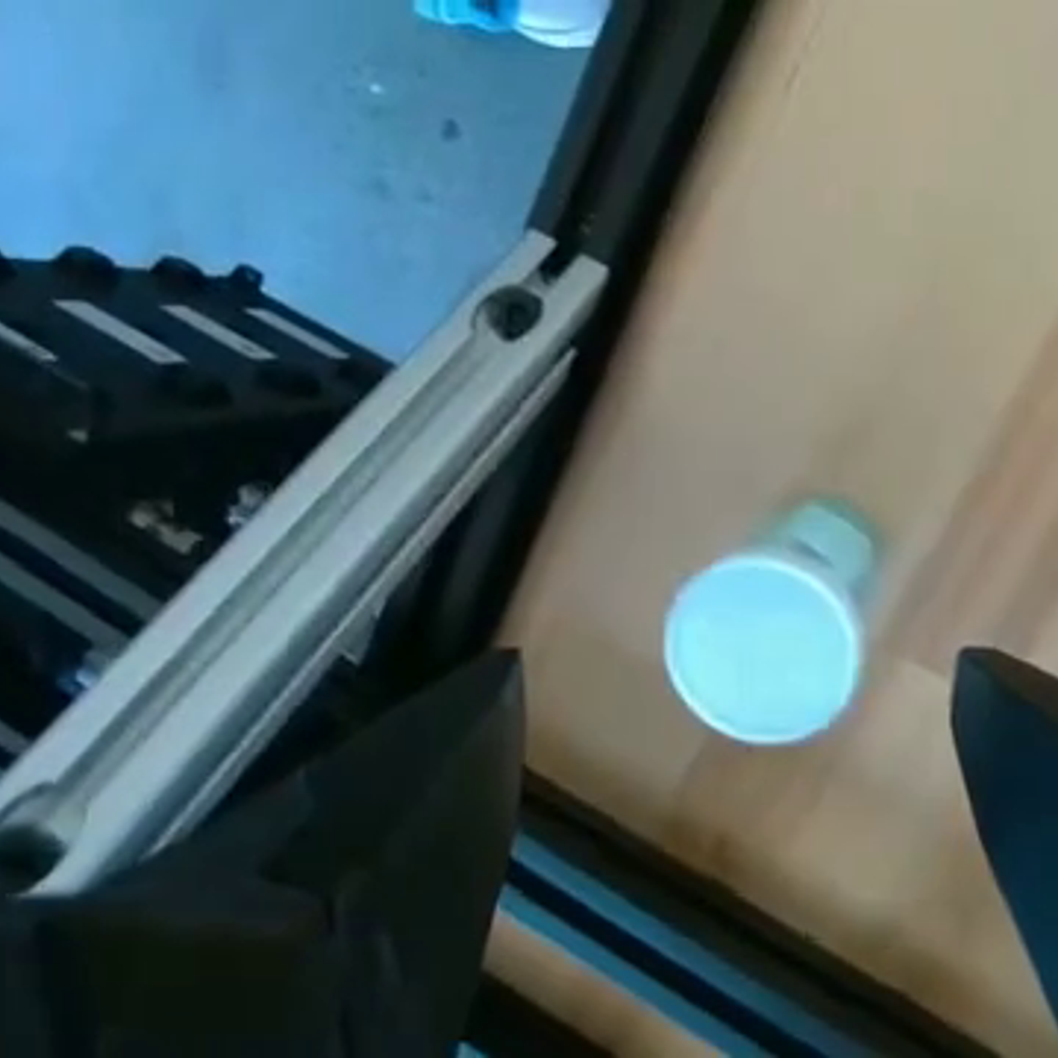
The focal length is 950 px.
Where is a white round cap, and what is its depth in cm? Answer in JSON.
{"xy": [765, 642], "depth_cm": 13.2}
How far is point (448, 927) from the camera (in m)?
0.076
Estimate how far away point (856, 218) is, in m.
0.178
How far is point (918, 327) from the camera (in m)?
0.178
